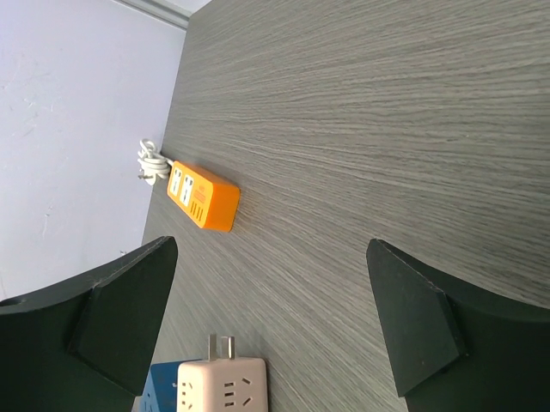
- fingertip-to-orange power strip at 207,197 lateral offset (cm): 6.7 to the left
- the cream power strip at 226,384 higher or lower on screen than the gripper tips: lower
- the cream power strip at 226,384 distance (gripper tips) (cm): 14.9
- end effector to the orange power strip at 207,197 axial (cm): 14.2
